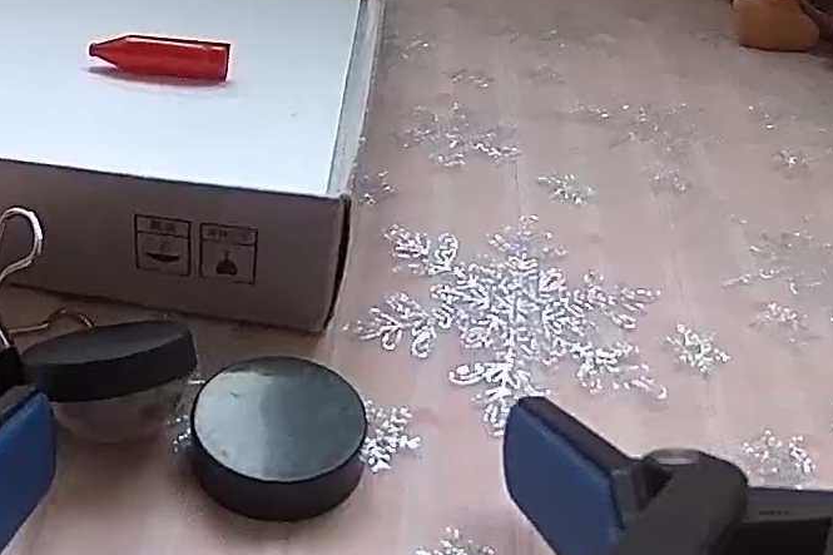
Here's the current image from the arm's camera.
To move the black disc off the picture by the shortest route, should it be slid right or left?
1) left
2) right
1

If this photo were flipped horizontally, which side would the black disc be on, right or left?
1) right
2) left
1

